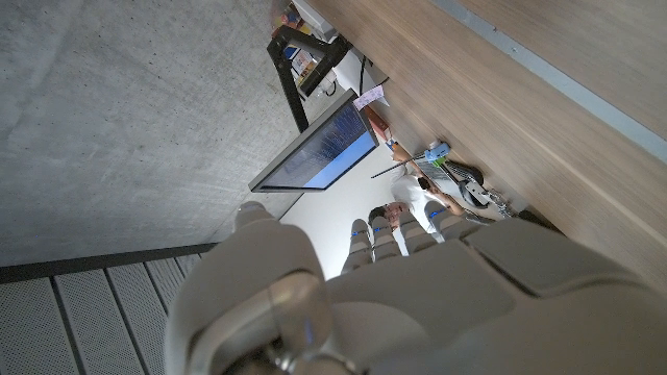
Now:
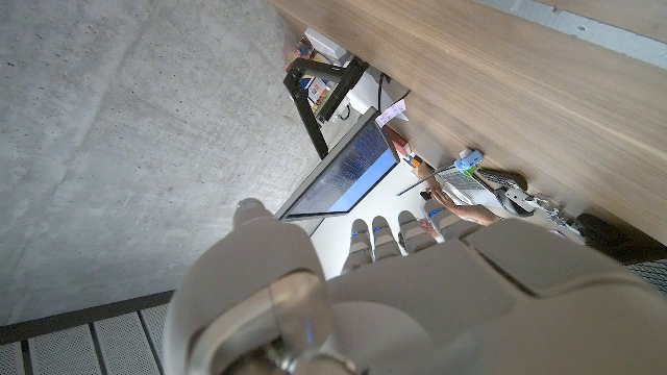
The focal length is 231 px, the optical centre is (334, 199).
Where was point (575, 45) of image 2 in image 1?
[510, 63]
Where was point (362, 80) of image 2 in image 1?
[347, 59]
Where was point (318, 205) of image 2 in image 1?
[295, 180]
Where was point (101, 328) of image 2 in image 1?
[64, 283]
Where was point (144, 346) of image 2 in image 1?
[110, 302]
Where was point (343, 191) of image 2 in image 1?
[320, 168]
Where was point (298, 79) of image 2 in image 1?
[282, 48]
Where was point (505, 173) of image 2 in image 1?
[467, 167]
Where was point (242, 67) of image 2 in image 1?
[224, 25]
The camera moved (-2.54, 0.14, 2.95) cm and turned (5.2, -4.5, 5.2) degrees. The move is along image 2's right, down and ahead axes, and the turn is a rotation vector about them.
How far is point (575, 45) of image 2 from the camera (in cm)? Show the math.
Same point in image 1: (510, 63)
Lens distortion: small, but non-square pixels can throw off triangulation
Depth by eye ≈ 20.2 cm
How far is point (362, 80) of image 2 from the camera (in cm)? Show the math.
Same point in image 1: (347, 59)
Lens distortion: small, but non-square pixels can throw off triangulation
Depth by eye ≈ 86.2 cm
